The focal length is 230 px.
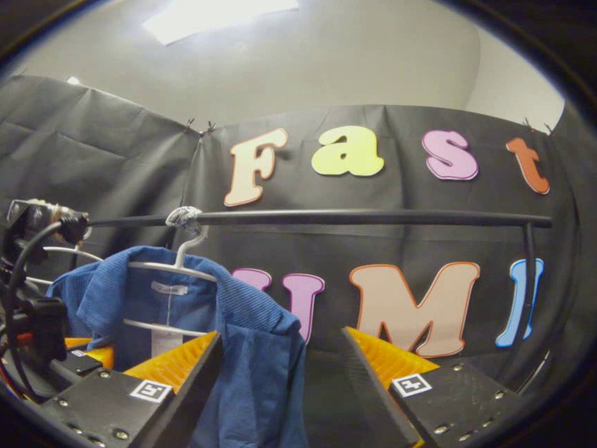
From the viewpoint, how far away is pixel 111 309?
0.15 m

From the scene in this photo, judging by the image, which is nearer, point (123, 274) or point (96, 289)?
point (96, 289)

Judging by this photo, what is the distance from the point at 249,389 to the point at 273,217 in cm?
25.0

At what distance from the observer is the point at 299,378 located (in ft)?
0.91

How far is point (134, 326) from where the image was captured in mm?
197

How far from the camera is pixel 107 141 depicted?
1.887 ft

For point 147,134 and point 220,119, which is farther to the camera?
point 220,119

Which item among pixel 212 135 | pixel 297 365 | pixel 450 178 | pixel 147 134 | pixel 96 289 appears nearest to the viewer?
pixel 96 289

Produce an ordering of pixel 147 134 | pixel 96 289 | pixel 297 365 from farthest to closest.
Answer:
1. pixel 147 134
2. pixel 297 365
3. pixel 96 289

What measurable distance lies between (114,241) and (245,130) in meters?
0.81

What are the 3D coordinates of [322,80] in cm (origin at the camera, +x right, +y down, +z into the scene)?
(14.1, -83.2, 90.6)

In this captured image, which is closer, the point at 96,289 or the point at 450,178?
the point at 96,289

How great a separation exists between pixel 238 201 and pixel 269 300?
56.7 centimetres

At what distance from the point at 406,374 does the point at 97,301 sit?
10.65 inches

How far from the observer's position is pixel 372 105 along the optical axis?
2.705 ft

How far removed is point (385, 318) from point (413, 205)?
0.36 m

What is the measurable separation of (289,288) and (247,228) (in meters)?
0.27

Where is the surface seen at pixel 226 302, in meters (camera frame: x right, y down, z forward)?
(-0.091, 0.114, 0.255)

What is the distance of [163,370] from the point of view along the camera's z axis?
6.9 centimetres

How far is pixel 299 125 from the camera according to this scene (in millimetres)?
873

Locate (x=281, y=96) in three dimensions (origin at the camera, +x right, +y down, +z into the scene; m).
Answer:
(-0.073, -0.776, 1.003)

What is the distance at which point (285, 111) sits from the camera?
1047 mm

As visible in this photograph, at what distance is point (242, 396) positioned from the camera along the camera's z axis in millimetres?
187
